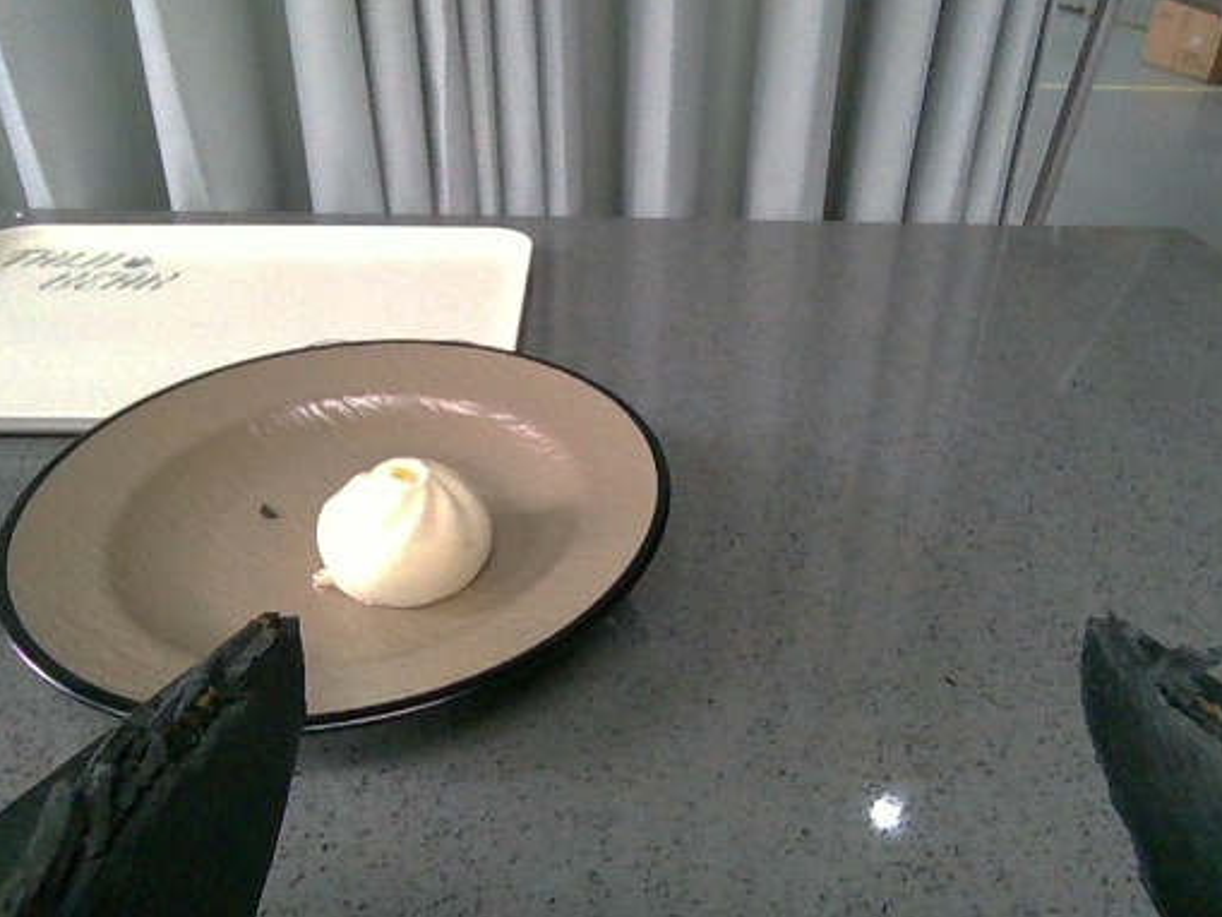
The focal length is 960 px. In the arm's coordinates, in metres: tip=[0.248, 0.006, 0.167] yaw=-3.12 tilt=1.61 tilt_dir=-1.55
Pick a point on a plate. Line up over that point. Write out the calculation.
Plate: pixel (164, 531)
Going straight down, the gripper lands: below the picture
Offset right in the picture ~ -0.165 m
Offset up in the picture ~ 0.206 m
Picture right, in the arm's axes = (cos(yaw), sin(yaw)) = (cos(-3.12), sin(-3.12)) = (-1.000, -0.022)
Picture up, in the arm's axes = (-sin(yaw), cos(yaw)) = (0.022, -1.000)
Move = offset right * picture right + offset up * picture up = -0.165 * (-1.000, -0.022) + 0.206 * (0.022, -1.000) = (0.170, -0.202) m
New position = tip + move = (0.248, 0.006) + (0.170, -0.202) = (0.418, -0.196) m
Length of the move = sqrt(0.170**2 + (-0.202)**2) = 0.264 m
Already lined up (within 0.02 m)? 0.264 >= 0.02, so no
